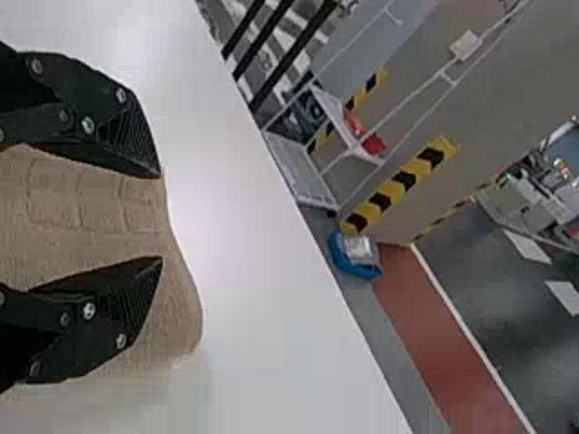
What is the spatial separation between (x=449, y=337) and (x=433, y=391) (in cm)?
60.2

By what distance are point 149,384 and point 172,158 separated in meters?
0.236

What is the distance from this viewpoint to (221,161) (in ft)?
1.545

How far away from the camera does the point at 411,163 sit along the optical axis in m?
2.137

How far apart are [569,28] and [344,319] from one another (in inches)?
76.32

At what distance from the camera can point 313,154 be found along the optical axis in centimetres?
266.5

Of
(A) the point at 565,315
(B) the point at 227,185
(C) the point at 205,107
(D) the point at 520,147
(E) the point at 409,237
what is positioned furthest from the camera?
(A) the point at 565,315

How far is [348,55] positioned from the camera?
2.530 meters

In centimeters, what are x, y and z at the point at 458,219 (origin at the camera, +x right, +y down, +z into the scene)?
(198.4, 3.2, 456.0)

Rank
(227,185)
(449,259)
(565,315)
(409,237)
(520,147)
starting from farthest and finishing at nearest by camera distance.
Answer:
(565,315) → (449,259) → (409,237) → (520,147) → (227,185)

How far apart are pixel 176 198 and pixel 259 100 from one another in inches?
83.68

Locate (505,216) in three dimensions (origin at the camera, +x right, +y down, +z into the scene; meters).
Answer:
(3.486, -0.014, 6.238)

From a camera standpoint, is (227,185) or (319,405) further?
(227,185)

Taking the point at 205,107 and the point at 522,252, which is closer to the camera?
the point at 205,107

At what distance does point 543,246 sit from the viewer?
287.24 inches

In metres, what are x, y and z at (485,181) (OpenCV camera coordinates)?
(1.282, -0.230, 2.531)

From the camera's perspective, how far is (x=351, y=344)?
406 mm

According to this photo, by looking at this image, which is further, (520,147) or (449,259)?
(449,259)

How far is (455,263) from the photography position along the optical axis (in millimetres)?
3494

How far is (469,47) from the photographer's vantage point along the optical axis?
198.8 centimetres

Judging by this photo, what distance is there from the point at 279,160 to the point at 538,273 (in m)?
4.911

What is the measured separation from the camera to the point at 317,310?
40.6 cm

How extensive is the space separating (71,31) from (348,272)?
1891mm
